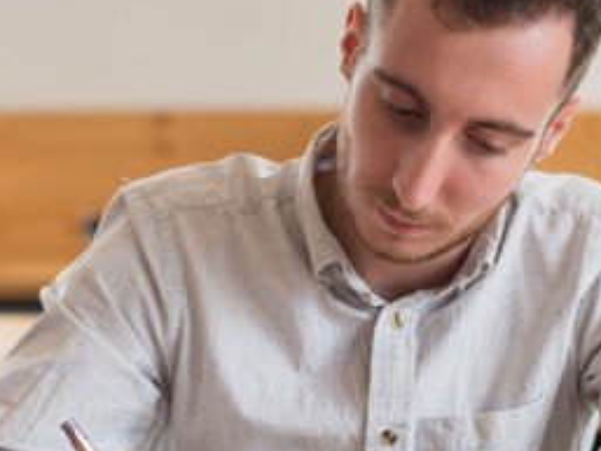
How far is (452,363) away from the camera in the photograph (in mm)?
1682

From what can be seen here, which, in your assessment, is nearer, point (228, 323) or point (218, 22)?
point (228, 323)

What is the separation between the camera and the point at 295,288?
5.53 feet

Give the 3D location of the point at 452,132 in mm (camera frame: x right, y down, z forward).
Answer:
(114, -70, 1528)

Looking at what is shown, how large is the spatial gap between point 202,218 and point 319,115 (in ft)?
10.0

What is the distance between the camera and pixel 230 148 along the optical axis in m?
4.79

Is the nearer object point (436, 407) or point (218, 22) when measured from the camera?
point (436, 407)

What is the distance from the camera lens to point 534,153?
1.61 metres

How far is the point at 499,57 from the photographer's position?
1.53 metres

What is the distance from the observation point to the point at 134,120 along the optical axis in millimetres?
4802

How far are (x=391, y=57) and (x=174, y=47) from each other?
338 centimetres

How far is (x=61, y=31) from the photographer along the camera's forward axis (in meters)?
4.88

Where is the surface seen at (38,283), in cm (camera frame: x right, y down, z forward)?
(-58, 13, 447)

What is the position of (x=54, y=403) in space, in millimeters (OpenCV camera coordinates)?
(-194, 140, 1601)

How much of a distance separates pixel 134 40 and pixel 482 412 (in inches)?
130

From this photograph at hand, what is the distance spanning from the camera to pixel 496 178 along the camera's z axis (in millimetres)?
1565

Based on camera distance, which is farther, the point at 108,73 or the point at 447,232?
the point at 108,73

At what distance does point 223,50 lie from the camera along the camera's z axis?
4.88m

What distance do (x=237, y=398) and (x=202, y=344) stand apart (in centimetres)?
5

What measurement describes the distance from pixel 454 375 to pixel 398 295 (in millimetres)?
82

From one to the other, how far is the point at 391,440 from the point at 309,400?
7cm
